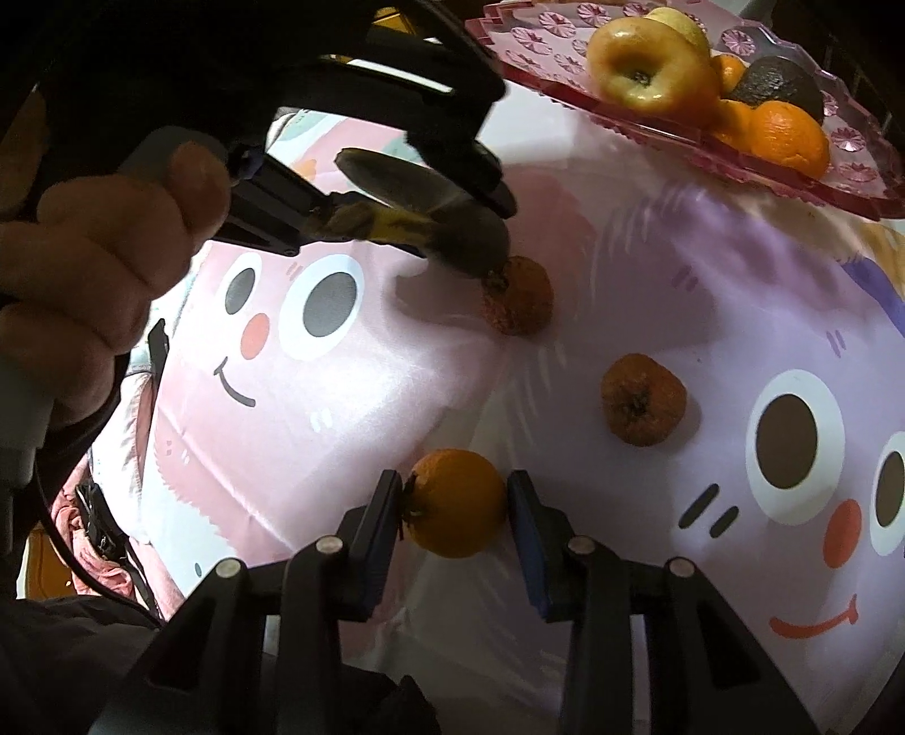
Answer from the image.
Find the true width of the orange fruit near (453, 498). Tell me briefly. 3.6cm, roughly.
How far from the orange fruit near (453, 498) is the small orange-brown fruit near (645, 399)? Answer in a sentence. It's about 7.1cm.
